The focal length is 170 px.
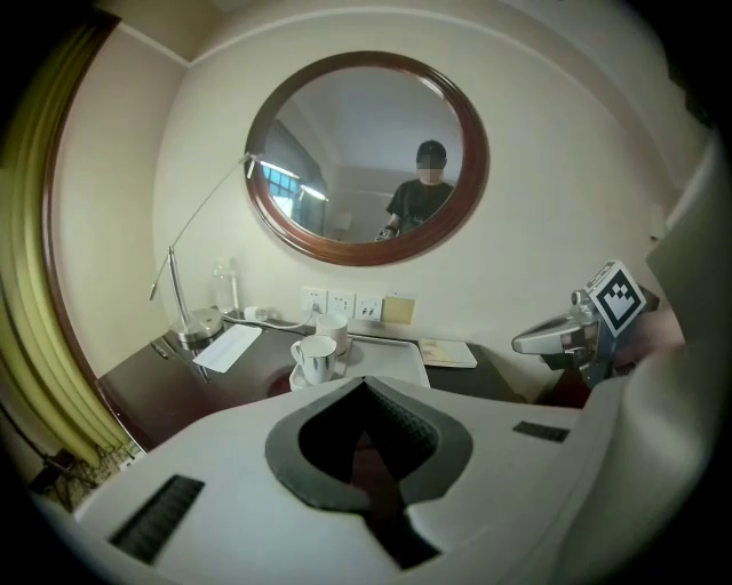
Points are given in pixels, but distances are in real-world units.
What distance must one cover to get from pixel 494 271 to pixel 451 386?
1.317 feet

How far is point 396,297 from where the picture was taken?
563mm

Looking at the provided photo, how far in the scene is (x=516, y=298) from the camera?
1.703 feet

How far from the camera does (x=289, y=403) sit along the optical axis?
0.074 meters

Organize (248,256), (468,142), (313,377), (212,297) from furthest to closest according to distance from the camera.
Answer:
(212,297), (248,256), (468,142), (313,377)

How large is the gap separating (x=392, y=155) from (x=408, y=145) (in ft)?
0.201

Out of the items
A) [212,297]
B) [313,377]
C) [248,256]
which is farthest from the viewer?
[212,297]

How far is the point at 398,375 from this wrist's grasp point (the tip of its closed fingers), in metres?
0.350

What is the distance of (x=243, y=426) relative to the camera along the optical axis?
52 millimetres

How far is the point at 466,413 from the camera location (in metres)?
0.060

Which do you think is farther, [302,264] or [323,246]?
[302,264]

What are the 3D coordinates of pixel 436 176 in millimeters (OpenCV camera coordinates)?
(216, -335, 440)

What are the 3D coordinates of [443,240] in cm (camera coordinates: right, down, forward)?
(24.7, -15.0, 50.0)

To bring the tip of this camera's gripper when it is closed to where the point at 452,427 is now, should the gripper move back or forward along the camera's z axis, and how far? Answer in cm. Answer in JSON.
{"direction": "back", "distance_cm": 5.8}

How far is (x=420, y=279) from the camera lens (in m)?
0.540

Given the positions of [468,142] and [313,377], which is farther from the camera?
[468,142]

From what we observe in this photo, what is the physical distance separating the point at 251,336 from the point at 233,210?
1.542ft

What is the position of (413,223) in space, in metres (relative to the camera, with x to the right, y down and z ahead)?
(0.146, -0.193, 0.482)

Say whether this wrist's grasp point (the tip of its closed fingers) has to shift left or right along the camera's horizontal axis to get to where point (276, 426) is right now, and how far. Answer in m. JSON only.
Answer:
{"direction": "left", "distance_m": 0.045}

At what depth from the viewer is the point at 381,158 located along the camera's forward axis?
0.439 metres

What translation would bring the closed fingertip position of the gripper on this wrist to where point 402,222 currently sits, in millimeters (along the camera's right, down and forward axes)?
(104, -250, 375)

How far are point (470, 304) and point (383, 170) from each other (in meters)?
0.520

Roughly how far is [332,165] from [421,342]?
63.5cm

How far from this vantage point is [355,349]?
1.614ft

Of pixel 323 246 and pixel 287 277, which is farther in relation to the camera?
pixel 287 277

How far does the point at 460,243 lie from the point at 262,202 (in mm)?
657

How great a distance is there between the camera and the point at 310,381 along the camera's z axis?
34.3cm
